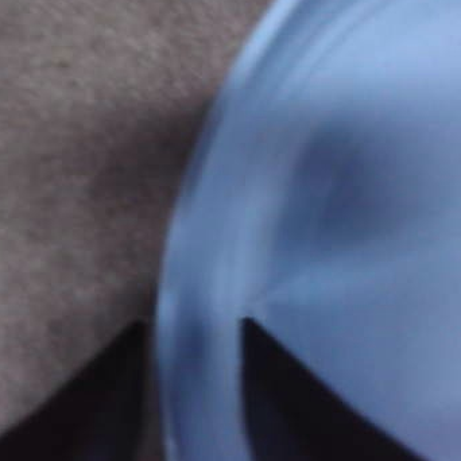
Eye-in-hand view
Sideways, where's the blue plate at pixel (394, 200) compared to the fingertips? (Unit: centimetres)
right: 4
Can you tell how far the blue plate is from the camera? (Unit: centimetres) Just the number.
13
